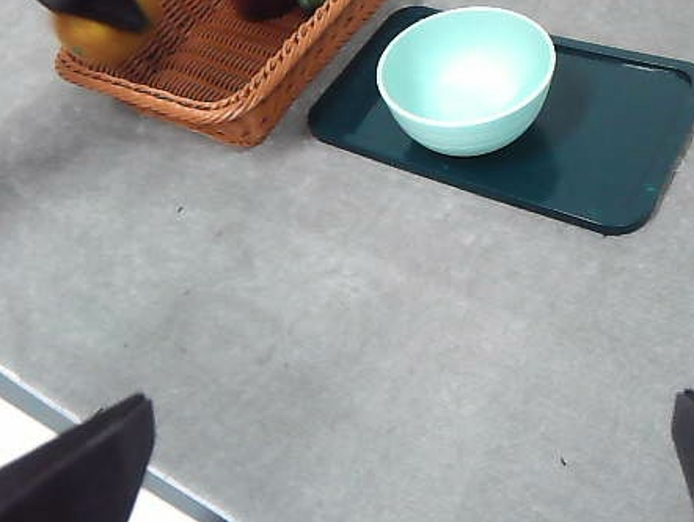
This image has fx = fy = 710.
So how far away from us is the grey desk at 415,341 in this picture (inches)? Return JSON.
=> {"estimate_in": 16.5}
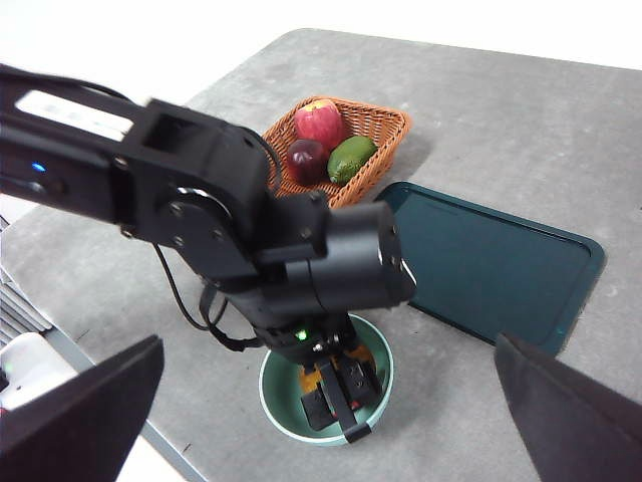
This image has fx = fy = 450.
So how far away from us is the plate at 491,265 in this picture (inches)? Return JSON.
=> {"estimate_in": 19.4}
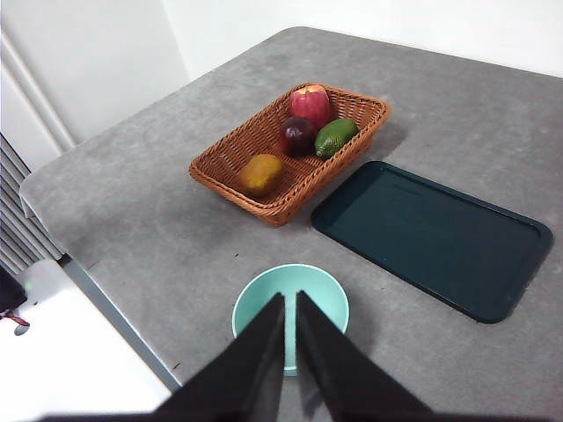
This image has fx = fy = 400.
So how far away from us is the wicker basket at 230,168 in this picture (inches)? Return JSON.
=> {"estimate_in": 25.0}
